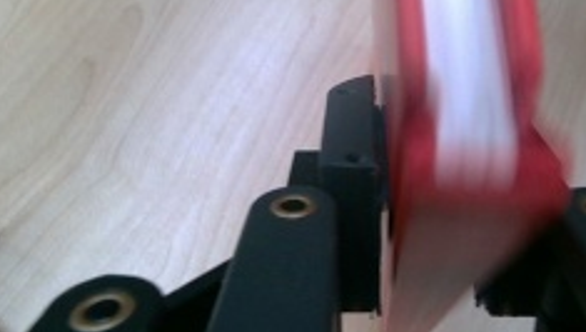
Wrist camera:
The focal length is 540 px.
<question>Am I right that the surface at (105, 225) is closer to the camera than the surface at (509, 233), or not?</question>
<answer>No</answer>
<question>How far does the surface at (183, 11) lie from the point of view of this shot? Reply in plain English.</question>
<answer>Maybe 32.7 centimetres.</answer>
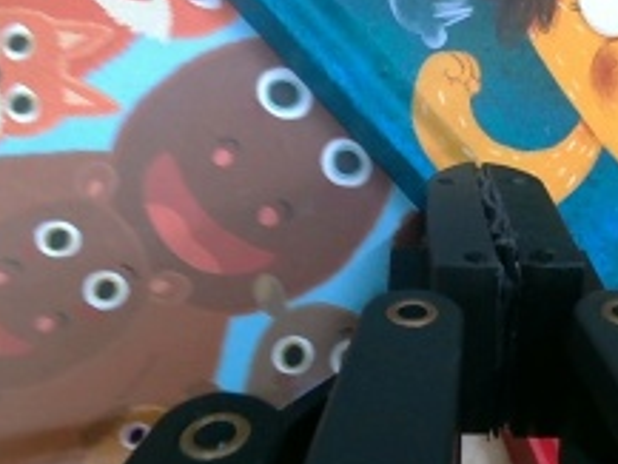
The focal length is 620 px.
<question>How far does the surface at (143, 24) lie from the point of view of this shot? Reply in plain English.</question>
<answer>Maybe 10.4 centimetres.</answer>
